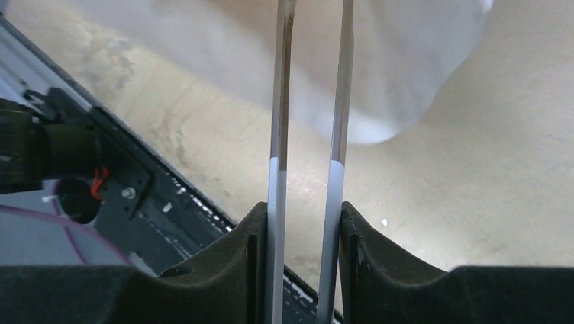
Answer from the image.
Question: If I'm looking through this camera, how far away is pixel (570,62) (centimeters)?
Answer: Approximately 22.0 cm

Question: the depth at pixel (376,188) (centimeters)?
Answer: Approximately 28.3 cm

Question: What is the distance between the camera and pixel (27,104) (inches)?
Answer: Approximately 18.6 in

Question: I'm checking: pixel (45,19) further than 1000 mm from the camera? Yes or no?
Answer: No

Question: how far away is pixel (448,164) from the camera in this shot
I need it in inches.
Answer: Approximately 10.1 in

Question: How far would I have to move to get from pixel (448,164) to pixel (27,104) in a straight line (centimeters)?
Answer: Approximately 53.6 cm

